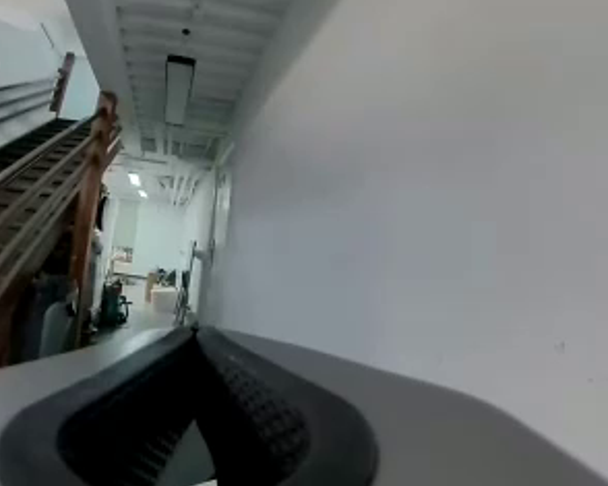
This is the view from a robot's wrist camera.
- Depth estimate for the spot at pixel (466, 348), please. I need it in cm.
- 59.2 cm
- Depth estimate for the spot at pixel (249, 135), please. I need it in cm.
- 238.1 cm
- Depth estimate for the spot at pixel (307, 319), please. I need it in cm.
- 121.5 cm
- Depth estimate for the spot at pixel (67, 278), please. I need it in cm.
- 182.0 cm
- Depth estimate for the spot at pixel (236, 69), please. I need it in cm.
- 235.3 cm
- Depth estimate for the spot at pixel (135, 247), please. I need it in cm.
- 358.2 cm
